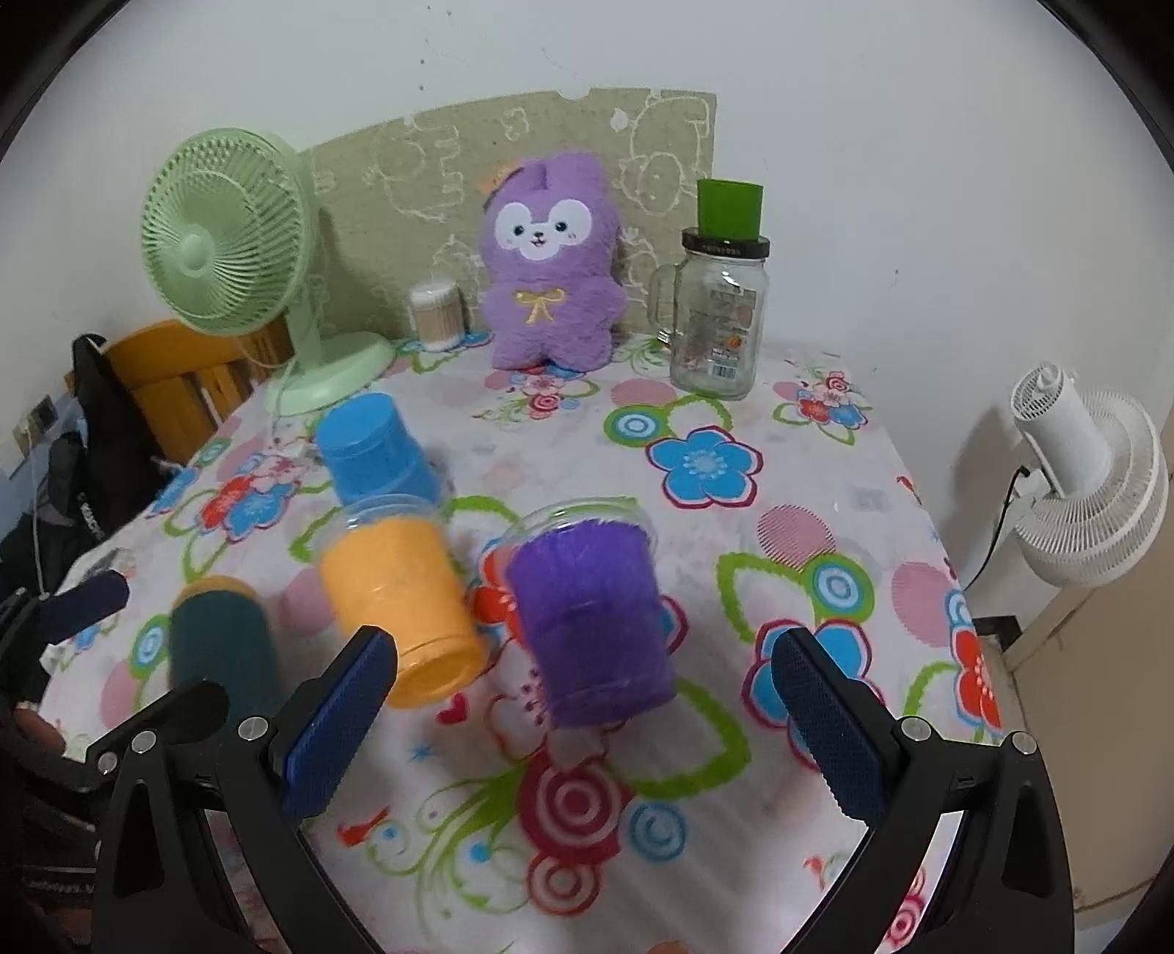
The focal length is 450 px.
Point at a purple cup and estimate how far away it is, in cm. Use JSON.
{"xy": [591, 613], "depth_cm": 16.6}
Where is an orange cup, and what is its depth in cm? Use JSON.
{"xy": [400, 595], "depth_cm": 17.5}
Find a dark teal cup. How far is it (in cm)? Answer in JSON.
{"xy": [219, 646], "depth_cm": 15.8}
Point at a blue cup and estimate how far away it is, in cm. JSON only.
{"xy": [378, 450], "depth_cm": 22.9}
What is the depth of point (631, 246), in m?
0.427
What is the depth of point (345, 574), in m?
0.180
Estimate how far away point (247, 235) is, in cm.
24.8
